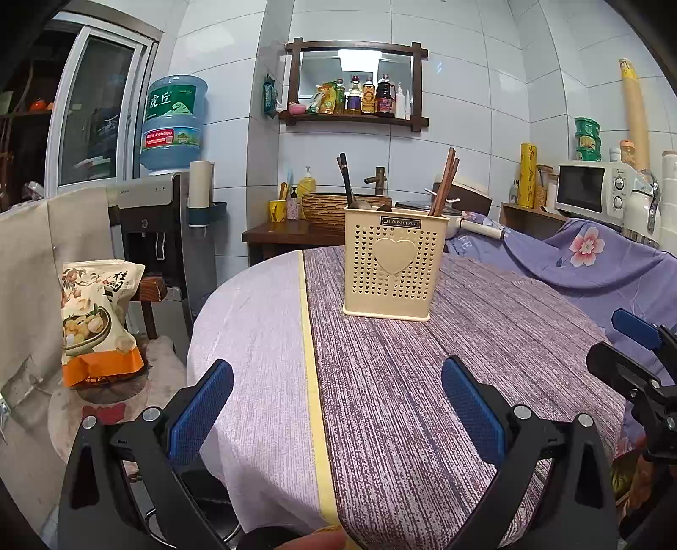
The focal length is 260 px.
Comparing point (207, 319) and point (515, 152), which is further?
point (515, 152)

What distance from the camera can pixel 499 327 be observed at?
35.1 cm

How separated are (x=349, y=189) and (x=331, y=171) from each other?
1034 millimetres

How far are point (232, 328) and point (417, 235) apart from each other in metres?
0.279

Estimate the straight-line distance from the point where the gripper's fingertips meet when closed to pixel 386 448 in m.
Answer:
0.114

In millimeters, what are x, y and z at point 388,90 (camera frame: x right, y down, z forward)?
(251, -963, 1006)

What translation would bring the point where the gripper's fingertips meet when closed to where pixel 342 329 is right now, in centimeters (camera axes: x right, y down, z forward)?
(0.6, 2.6, 21.5)

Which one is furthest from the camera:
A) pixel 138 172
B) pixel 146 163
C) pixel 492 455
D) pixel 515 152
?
pixel 515 152

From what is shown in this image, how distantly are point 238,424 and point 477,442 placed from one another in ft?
0.625

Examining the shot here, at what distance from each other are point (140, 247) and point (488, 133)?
5.940 ft

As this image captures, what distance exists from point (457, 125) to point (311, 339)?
141.9 centimetres

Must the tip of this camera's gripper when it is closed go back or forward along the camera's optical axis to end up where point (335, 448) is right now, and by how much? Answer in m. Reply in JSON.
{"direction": "forward", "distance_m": 0.045}

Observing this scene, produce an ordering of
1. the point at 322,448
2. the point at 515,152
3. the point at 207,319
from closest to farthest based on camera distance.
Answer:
1. the point at 322,448
2. the point at 207,319
3. the point at 515,152

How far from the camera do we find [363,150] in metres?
1.231

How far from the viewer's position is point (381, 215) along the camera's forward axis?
1.060 feet

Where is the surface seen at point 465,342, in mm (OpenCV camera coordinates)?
(174, 78, 320)

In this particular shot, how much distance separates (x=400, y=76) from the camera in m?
1.059

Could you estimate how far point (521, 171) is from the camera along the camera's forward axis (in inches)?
41.04

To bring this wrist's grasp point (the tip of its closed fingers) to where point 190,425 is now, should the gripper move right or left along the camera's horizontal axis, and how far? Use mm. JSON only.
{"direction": "left", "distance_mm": 50}

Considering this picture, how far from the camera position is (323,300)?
0.429 metres

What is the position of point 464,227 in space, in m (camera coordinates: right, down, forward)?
(0.487, -0.221, 0.901)

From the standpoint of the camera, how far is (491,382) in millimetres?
241

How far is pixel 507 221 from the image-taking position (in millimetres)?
1248

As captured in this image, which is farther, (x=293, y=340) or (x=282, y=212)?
(x=282, y=212)

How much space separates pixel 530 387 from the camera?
223 mm

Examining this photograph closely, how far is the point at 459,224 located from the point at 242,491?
1.022 m

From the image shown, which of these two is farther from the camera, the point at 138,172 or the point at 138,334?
the point at 138,172
